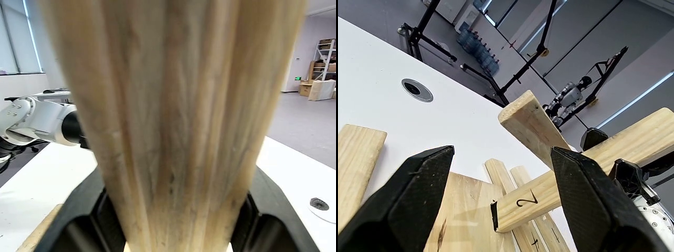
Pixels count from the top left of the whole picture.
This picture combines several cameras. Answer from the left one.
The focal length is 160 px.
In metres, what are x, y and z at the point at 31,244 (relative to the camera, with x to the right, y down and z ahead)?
(-0.197, 0.152, 0.215)

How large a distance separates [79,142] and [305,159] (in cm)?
48.2

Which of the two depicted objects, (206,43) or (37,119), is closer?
(206,43)

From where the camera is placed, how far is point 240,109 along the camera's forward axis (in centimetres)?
6.5

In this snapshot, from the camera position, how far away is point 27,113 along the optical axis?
0.24 meters

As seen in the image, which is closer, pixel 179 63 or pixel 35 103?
pixel 179 63

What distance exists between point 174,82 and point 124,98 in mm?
15

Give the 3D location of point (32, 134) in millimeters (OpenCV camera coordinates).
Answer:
(-219, 1, 246)

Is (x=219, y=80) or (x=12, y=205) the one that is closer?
(x=219, y=80)

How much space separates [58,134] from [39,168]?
277 millimetres

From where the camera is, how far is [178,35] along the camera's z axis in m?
0.04

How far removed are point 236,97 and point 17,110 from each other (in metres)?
0.33

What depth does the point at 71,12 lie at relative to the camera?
4.7 centimetres

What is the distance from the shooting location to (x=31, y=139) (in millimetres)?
266

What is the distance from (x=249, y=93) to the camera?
61mm

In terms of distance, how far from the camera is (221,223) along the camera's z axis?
60 millimetres

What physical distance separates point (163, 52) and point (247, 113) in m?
0.04

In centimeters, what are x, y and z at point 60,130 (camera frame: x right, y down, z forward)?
(-16.2, -0.5, 22.8)

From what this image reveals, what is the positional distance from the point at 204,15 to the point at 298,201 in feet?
1.09

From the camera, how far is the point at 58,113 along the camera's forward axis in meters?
0.23

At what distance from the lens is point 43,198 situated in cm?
31.2
